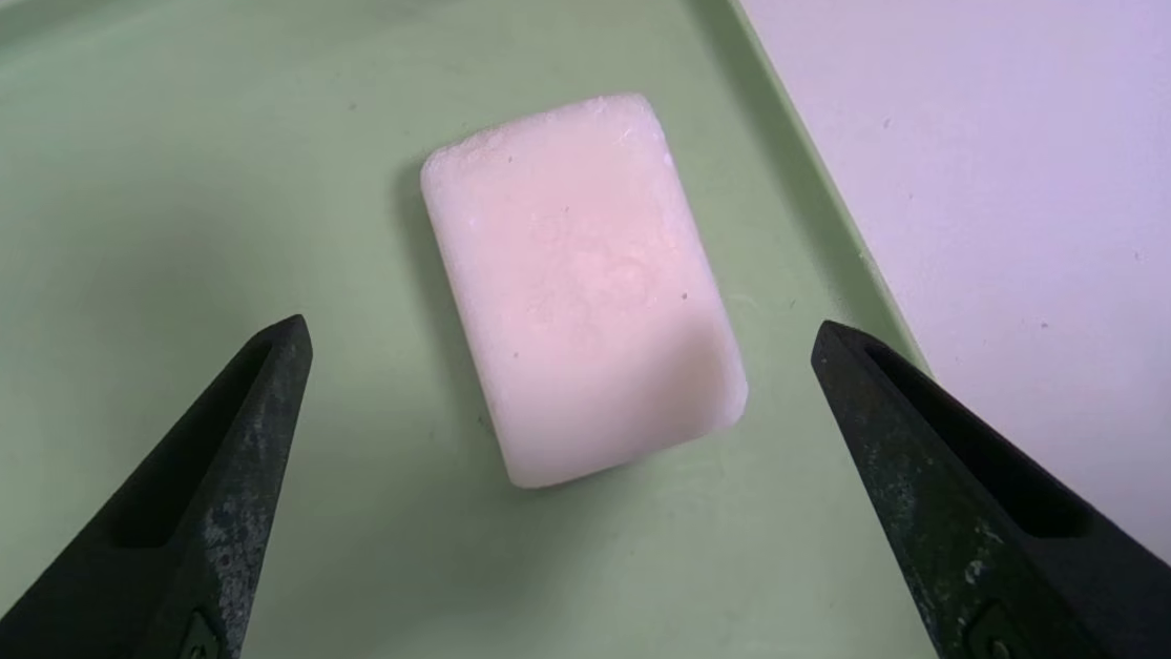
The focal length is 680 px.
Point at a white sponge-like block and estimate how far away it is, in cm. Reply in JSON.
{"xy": [580, 283], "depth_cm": 15.3}
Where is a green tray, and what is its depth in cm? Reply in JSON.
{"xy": [47, 292], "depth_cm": 17.8}
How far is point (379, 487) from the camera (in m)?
0.175
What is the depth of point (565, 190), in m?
0.155
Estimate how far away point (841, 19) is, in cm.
19.3
